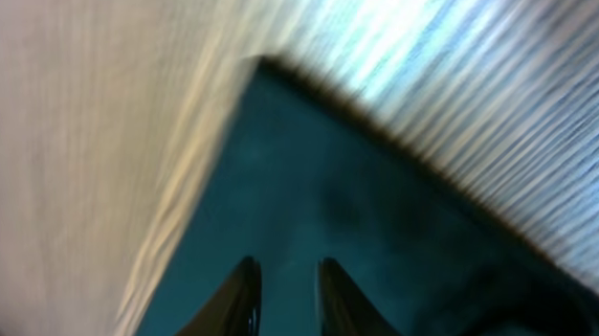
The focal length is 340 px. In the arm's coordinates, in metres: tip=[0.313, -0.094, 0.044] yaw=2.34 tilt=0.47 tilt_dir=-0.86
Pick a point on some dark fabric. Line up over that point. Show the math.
Dark fabric: pixel (316, 194)
Going straight down, the gripper lands at: (346, 189)
Gap right in the picture ≈ -0.013 m
Gap up in the picture ≈ -0.005 m
Picture right, in the arm's axes = (cos(yaw), sin(yaw)) = (cos(2.34), sin(2.34)) = (-0.696, 0.718)
Picture up, in the arm's axes = (-sin(yaw), cos(yaw)) = (-0.718, -0.696)
Move = gap right · picture right + gap up · picture up = -0.013 · (-0.696, 0.718) + (-0.005) · (-0.718, -0.696) = (0.013, -0.006) m
Target = tip + move = (0.313, -0.094) + (0.013, -0.006) = (0.326, -0.100) m
Length of the move = √(0.013² + (-0.006)²) = 0.014 m
Lined up already (within 0.02 m)? 0.014 < 0.02, so yes
